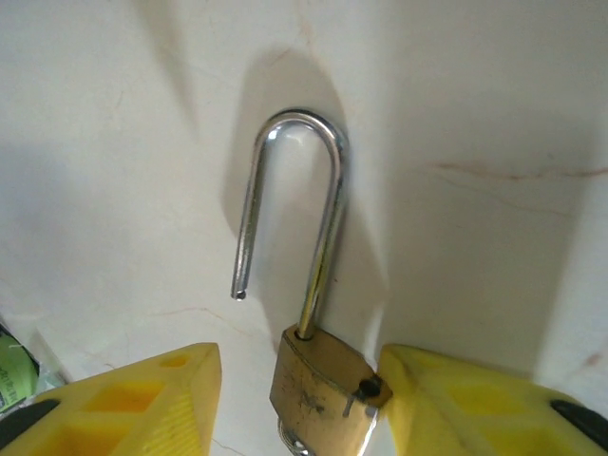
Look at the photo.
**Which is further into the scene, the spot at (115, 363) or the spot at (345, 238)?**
spot at (115, 363)

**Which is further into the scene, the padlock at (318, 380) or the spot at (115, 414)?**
padlock at (318, 380)

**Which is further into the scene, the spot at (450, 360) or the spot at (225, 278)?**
spot at (225, 278)

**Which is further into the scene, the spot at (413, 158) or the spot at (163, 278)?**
spot at (163, 278)

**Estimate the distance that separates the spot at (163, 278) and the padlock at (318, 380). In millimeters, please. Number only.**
72

